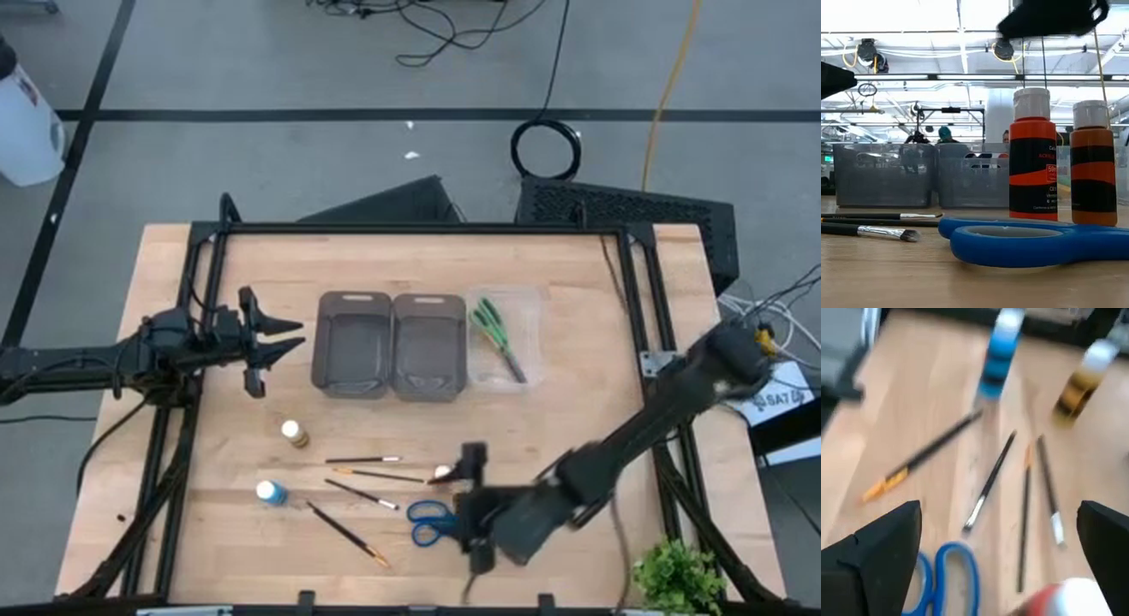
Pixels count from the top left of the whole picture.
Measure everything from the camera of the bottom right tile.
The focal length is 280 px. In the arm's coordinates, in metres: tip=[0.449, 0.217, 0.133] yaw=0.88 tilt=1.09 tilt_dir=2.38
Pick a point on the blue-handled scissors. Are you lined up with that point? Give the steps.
Blue-handled scissors: at (944, 578)
Spot straight below the gripper: (963, 603)
Gap right in the image ≈ -0.016 m
Gap up in the image ≈ 0.016 m
Image right, in the arm's axes = (cos(yaw), sin(yaw)) = (cos(0.88), sin(0.88)) = (0.637, 0.771)
Image up, in the arm's axes = (-sin(yaw), cos(yaw)) = (-0.771, 0.637)
Move = gap right * image right + gap up * image up = -0.016 * (0.637, 0.771) + 0.016 * (-0.771, 0.637) = (-0.023, -0.002) m
Target = tip + move = (0.449, 0.217) + (-0.023, -0.002) = (0.426, 0.215) m
Length of the move = sqrt((-0.023)^2 + (-0.002)^2) = 0.023 m
Lined up (within 0.02 m)? 0.023 >= 0.02, so no
